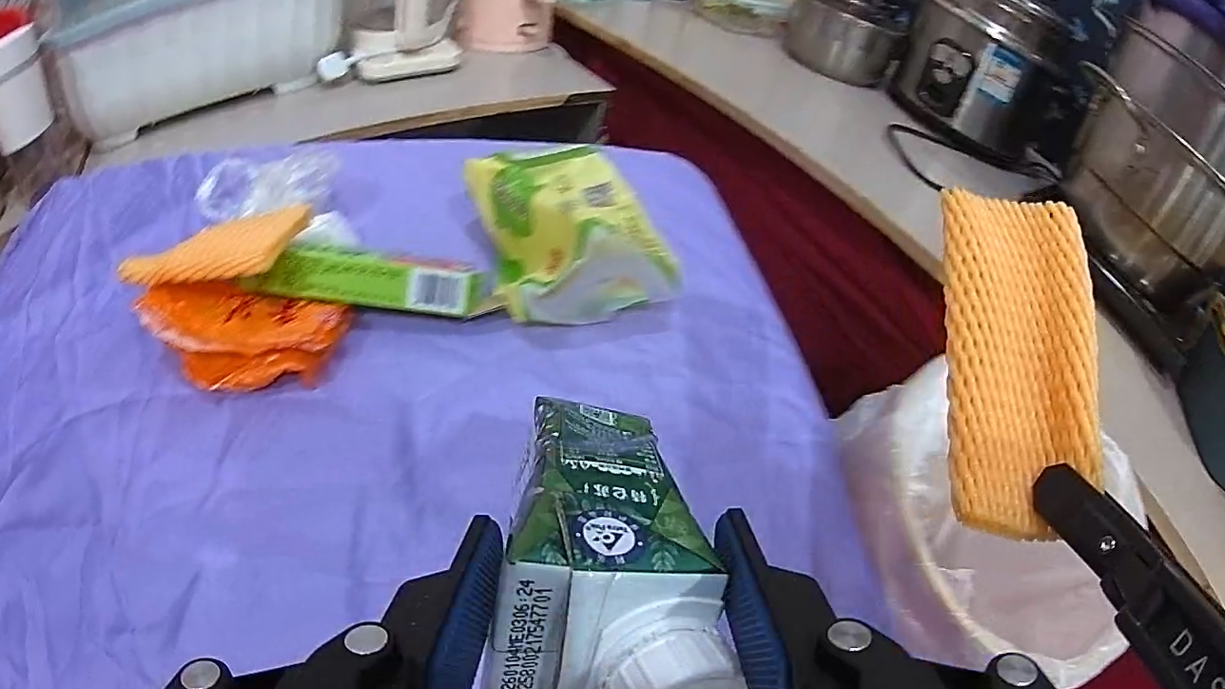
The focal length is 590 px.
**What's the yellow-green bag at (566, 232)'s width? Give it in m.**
0.106 m

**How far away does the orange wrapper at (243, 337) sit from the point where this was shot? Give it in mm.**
275 mm

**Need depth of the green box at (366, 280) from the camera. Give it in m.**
0.317 m

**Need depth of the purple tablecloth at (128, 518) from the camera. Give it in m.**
0.225 m

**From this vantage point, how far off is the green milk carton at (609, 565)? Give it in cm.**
10.0 cm

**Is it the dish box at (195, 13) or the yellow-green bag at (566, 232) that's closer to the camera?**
The yellow-green bag

